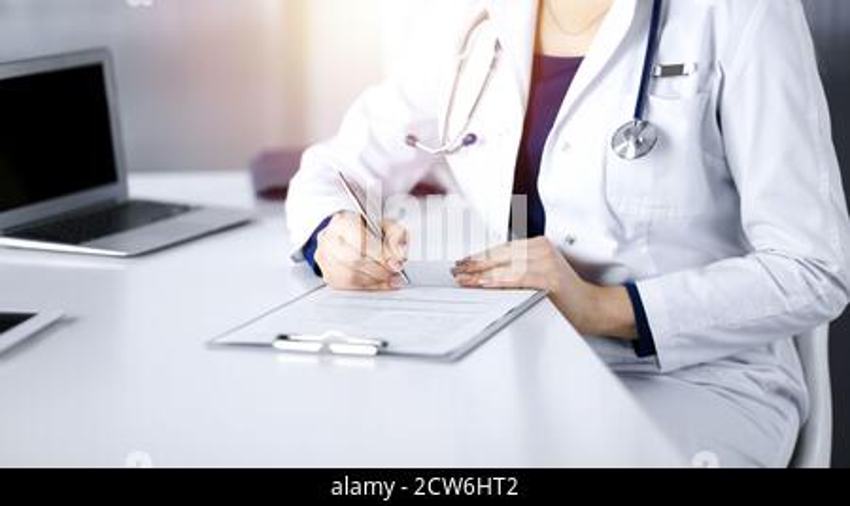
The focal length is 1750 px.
**Question:** What is the distance between the camera and the laptop keyboard at (101, 223), in centimeters? Format: JSON
**Answer:** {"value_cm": 194}

**Question:** Compare the depth of the clipboard at (384, 321) and point (197, 6); which is closer to the camera? Format: JSON
**Answer:** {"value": "clipboard at (384, 321)"}

**Question:** How big is the depth gap between the silver pen at (363, 212) and the clipboard clip at (329, 344), in centimeters? Format: JSON
**Answer:** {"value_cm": 28}

**Question:** 300 cm: is point (550, 406) farther than that from the camera? Format: JSON
**Answer:** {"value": false}

**Question:** So how far is the silver pen at (363, 212) from point (535, 172), in centimeters? Format: JSON
**Answer:** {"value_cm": 18}

**Question:** What's the camera's distance to point (535, 172), in centimeters? Format: JSON
**Answer:** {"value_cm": 177}

**Question:** Could you estimate how far point (654, 178) is from the camera, in centimeters? Format: JSON
**Answer:** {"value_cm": 168}

